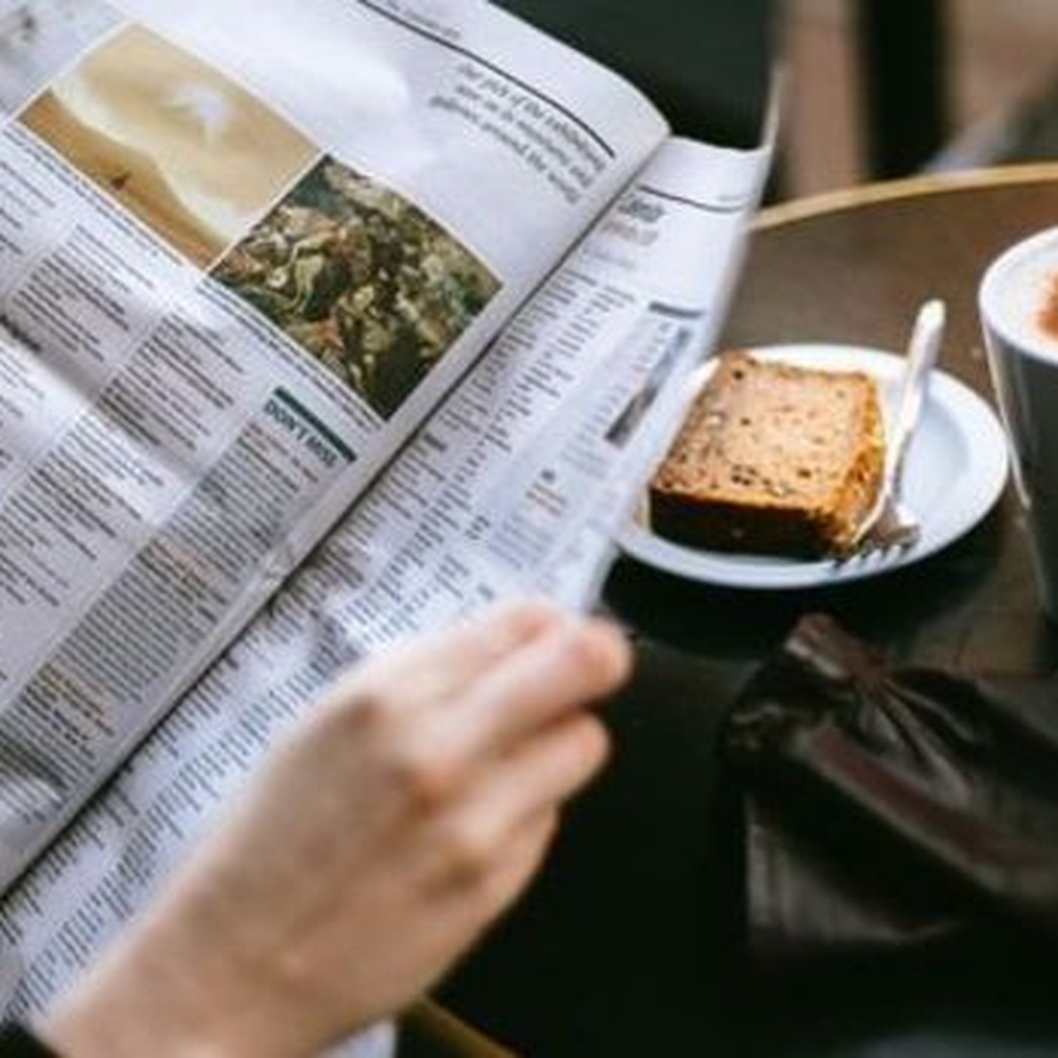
The slice of banana bread lies at roughly 115.5 cm from the camera.
distance from the white saucer plate at x=926, y=480 to the slice of banana bread at x=771, y=462 is roughly 6.0 cm
Width-wise, the slice of banana bread comes in at 8.9 cm.
Seen from the camera, the white saucer plate lies at a depth of 117.3 cm.
